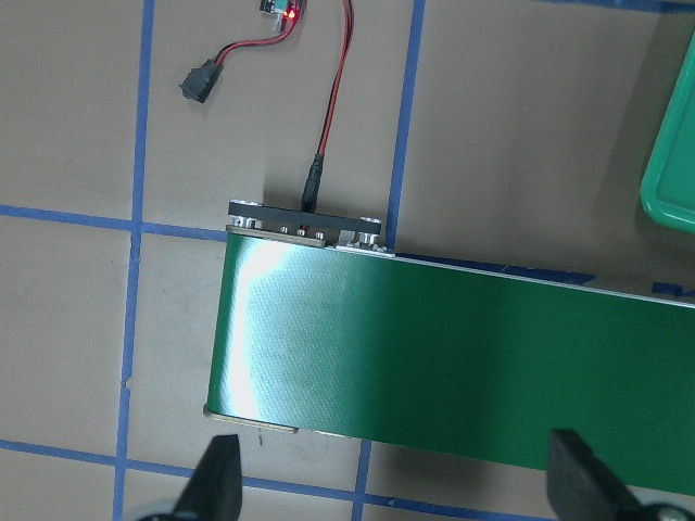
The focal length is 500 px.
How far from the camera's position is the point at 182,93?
45.4 centimetres

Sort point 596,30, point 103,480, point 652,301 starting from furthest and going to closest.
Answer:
point 103,480 > point 596,30 > point 652,301

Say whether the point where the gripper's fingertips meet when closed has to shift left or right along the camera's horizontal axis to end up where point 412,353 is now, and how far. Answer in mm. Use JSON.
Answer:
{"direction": "right", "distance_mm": 36}

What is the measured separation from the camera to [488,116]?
0.44m

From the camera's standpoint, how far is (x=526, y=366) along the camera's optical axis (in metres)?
0.39

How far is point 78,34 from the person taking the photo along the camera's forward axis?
455 millimetres

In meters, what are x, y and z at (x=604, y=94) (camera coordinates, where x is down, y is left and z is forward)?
(-0.144, -0.218, 0.432)

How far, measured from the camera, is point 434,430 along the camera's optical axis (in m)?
0.40

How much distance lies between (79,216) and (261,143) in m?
0.19

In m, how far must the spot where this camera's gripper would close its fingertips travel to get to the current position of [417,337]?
0.23

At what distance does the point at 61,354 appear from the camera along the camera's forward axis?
49.4 centimetres

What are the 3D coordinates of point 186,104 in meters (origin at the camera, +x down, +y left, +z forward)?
(-0.143, 0.149, 0.456)

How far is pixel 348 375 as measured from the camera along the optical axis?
39.9 cm

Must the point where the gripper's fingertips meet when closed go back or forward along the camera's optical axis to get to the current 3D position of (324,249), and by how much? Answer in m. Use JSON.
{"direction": "forward", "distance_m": 0.230}

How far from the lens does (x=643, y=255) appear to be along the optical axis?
1.460 ft

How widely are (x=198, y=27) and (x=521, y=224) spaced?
0.34 m

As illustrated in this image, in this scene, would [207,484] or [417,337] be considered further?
[417,337]

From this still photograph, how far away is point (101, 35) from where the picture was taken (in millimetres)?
454

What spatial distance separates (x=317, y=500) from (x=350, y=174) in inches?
12.52

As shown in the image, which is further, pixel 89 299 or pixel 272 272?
pixel 89 299

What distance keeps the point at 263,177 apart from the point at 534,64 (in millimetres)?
257

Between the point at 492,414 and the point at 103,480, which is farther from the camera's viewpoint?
the point at 103,480

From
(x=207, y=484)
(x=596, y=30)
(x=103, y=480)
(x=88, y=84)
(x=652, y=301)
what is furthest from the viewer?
(x=103, y=480)

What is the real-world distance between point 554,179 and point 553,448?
1.148 ft

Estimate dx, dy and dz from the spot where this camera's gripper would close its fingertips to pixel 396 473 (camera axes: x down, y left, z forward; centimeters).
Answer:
(14.6, -3.2, 32.5)

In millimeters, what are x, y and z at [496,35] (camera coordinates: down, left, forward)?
(-195, -126, 432)

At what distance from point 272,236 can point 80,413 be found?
0.29 meters
